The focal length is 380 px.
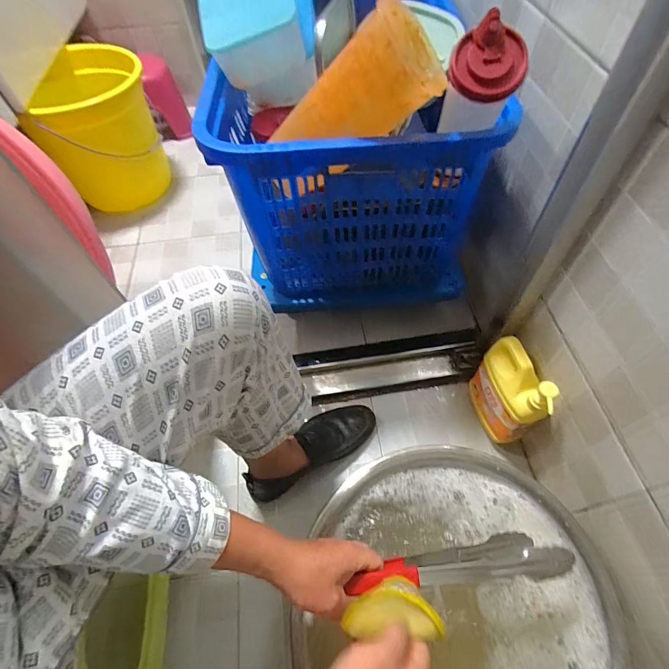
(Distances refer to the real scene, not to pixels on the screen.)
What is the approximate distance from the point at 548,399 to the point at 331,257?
44.2cm

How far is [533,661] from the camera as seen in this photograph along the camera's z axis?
1.614 ft

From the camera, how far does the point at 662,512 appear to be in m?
0.43

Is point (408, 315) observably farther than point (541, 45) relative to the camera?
Yes

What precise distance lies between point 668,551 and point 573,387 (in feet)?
0.74

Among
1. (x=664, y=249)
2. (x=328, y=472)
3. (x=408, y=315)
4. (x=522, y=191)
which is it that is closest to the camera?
(x=664, y=249)

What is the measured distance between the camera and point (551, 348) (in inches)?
23.91

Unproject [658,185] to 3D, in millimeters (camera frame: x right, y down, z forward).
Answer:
(346, -158, 386)

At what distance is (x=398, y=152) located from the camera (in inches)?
19.81

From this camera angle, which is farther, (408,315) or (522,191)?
(408,315)

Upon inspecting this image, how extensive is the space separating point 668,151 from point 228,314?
0.47 metres

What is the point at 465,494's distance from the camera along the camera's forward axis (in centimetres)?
61.4

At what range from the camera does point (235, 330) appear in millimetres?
386

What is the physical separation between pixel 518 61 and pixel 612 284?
0.29 metres

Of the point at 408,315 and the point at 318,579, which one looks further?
the point at 408,315

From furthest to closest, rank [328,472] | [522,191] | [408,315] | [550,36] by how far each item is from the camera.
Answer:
[408,315]
[328,472]
[522,191]
[550,36]

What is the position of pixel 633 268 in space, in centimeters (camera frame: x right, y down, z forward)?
(36.1, -7.9, 43.8)

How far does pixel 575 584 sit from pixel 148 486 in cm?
60.1

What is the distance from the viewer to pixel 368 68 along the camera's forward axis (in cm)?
43.0

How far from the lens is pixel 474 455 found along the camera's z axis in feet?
2.04

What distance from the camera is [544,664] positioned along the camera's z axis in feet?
1.60

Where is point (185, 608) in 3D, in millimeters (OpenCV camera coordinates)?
(-251, 468, 653)

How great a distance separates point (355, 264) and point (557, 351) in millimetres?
384
